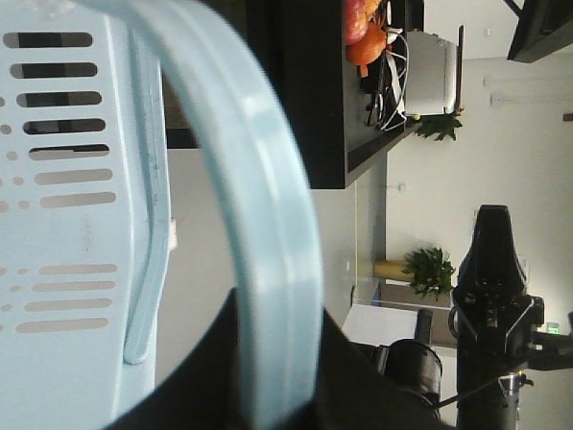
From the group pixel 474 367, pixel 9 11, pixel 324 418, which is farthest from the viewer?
pixel 474 367

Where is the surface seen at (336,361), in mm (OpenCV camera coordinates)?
(9, 26, 84)

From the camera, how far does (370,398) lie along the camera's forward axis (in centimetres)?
7.2

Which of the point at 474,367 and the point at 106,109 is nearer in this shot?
the point at 106,109

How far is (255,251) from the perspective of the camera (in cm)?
7.4

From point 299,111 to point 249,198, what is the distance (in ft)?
2.593

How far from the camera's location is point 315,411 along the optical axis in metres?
0.075

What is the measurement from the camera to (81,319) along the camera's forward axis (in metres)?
0.278

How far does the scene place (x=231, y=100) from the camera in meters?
0.075

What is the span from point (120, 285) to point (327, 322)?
21.9 cm

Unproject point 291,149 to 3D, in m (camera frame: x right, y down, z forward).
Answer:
(0.001, -0.011, 0.077)

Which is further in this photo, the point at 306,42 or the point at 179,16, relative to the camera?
the point at 306,42

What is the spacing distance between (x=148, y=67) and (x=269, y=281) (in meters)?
0.220

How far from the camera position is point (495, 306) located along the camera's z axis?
1.366ft

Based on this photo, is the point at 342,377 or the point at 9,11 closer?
the point at 342,377

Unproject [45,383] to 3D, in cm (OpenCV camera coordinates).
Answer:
(-13.3, 9.3, 26.2)

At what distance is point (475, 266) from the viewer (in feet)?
1.389

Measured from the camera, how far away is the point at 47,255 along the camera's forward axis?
27.2cm

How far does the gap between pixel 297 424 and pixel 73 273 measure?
230 millimetres

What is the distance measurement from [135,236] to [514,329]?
324mm

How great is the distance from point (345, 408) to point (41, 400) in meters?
0.244

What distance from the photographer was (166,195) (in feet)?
0.943

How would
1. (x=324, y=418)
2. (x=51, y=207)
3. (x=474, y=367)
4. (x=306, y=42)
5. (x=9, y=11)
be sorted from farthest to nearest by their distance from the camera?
(x=306, y=42), (x=474, y=367), (x=51, y=207), (x=9, y=11), (x=324, y=418)
